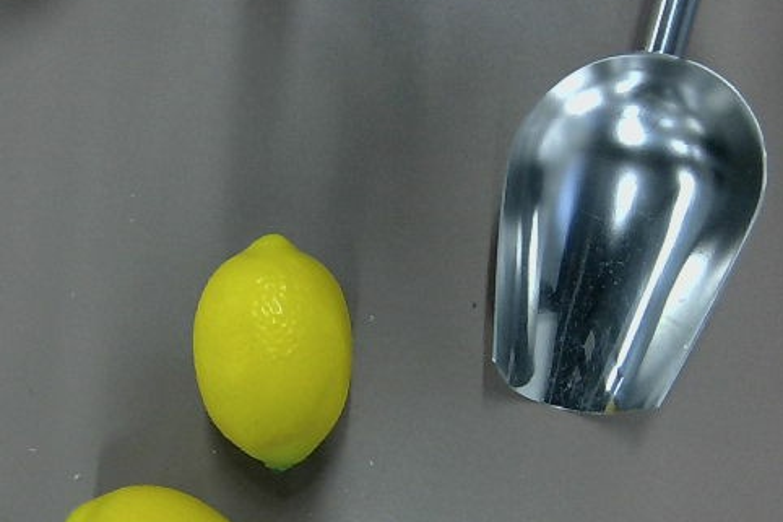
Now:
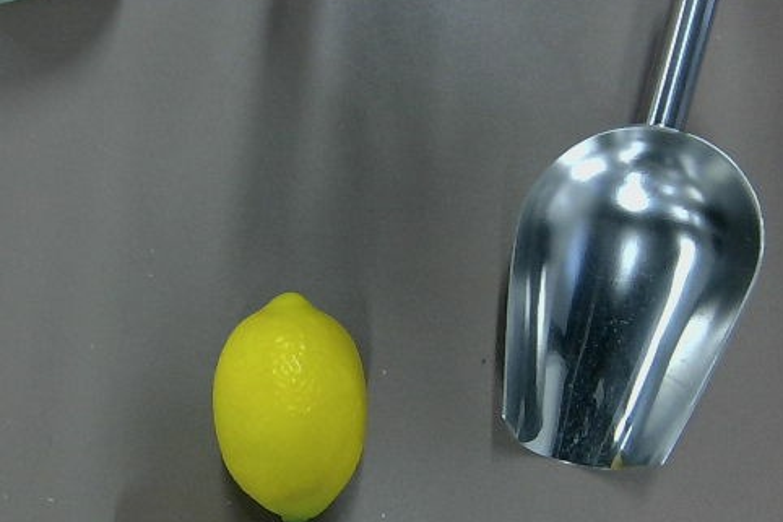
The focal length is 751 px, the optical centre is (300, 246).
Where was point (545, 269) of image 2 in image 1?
[537, 209]
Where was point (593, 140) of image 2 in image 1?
[588, 70]
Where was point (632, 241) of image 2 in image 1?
[629, 178]
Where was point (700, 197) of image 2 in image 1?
[701, 129]
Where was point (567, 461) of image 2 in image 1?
[560, 406]
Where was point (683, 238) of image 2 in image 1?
[682, 173]
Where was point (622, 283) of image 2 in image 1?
[619, 223]
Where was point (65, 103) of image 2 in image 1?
[40, 43]
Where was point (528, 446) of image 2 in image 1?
[520, 391]
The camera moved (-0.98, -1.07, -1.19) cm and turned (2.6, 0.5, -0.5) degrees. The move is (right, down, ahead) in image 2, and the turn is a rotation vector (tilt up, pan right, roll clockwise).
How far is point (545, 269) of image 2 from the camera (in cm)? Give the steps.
In image 1: (537, 209)
Lens distortion: small
Corrected for the turn = (537, 209) rotated by (-2.6, -0.5, 0.5) degrees = (530, 245)
Parallax in y = 245 − 269 = -24 px
Pixels from centre = 245 − 246 = -1 px
Depth = (focal length × move down − pixels from centre × move ahead) / parallax = (751 × (-1.07) − (-1) × (-1.19)) / (-24) = (-803.57 − 1.19) / (-24) = -804.76 / (-24) = 33.5 cm
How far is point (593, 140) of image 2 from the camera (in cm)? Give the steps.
In image 1: (588, 70)
Lens distortion: small
Corrected for the turn = (588, 70) rotated by (-2.6, -0.5, 0.5) degrees = (579, 109)
Parallax in y = 109 − 140 = -31 px
Pixels from centre = 109 − 246 = -137 px
Depth = (focal length × move down − pixels from centre × move ahead) / parallax = (751 × (-1.07) − (-137) × (-1.19)) / (-31) = (-803.57 − 163.03) / (-31) = -966.6 / (-31) = 31.2 cm
